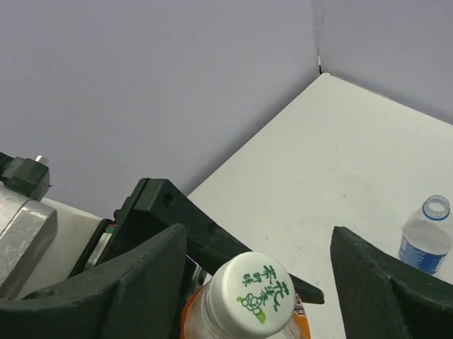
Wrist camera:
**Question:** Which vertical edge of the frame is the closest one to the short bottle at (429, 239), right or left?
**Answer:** right

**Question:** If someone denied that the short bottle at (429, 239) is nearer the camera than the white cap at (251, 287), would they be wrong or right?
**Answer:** right

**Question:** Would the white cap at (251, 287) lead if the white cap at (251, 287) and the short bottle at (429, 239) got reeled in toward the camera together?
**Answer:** yes

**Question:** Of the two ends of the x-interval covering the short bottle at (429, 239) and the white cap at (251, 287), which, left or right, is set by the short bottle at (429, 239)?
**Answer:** right

